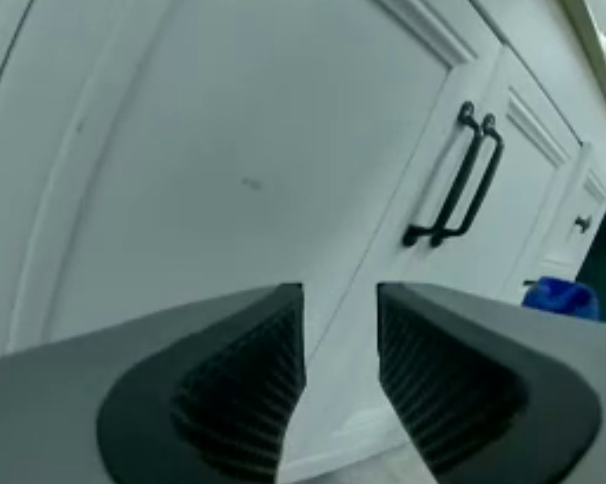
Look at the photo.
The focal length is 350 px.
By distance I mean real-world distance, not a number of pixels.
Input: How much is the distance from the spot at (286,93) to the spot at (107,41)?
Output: My estimate is 93 mm.
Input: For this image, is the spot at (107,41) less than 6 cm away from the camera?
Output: No.
